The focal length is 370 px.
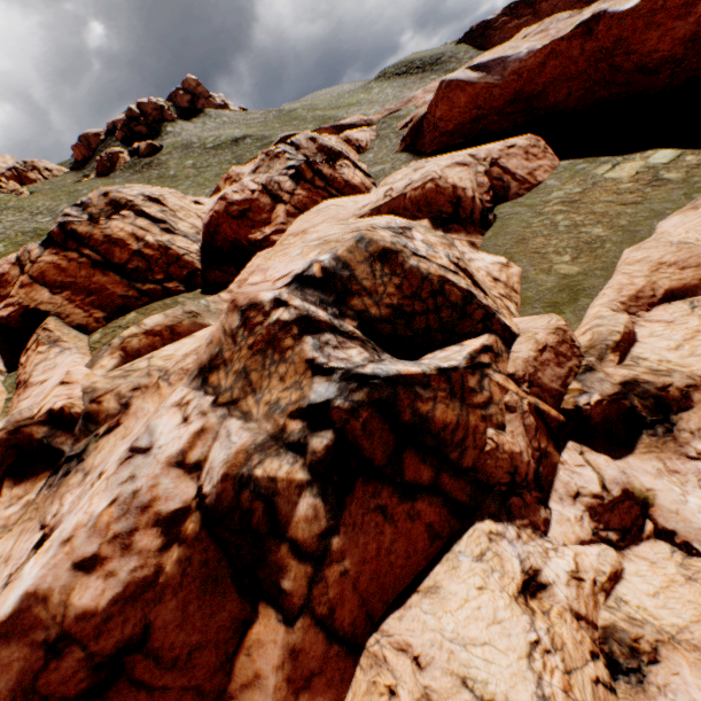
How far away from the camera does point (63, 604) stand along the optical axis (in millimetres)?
6247

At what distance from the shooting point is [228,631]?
686cm

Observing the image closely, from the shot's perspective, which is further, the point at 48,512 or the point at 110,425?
the point at 110,425

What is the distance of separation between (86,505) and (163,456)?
5.06 feet

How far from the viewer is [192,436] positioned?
8.02m

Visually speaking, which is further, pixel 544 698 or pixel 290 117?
pixel 290 117

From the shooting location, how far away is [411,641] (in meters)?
6.25

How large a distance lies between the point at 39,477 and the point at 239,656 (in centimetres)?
1228

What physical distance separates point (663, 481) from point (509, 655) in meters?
6.02

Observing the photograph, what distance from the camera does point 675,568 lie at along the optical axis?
7717 millimetres

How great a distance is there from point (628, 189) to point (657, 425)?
17.8m

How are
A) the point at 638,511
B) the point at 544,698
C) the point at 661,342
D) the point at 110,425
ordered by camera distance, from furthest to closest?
the point at 110,425 → the point at 661,342 → the point at 638,511 → the point at 544,698

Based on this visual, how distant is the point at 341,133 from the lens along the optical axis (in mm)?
46225

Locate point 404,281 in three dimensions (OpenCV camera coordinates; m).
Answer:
(1.52, -1.96, 10.35)

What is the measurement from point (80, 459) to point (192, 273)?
15.4 meters

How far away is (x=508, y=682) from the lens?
546cm

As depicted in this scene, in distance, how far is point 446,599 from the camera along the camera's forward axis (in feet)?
22.0

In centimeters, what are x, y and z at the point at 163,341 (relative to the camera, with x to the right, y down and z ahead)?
(-953, -48, 1874)

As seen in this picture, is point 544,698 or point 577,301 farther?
point 577,301

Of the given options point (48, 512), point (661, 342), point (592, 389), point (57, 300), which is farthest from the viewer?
point (57, 300)

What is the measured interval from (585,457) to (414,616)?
235 inches

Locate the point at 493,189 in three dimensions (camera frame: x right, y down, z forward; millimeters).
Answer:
(9306, -10443, 23632)

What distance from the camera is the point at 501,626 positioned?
6.17m
